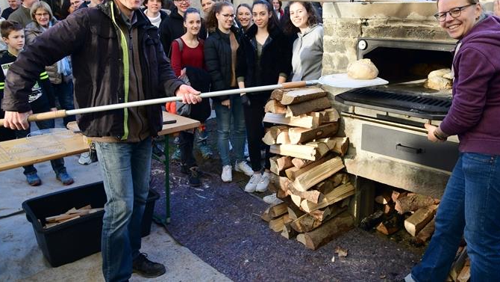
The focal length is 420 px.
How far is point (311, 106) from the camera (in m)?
3.49
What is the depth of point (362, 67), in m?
3.26
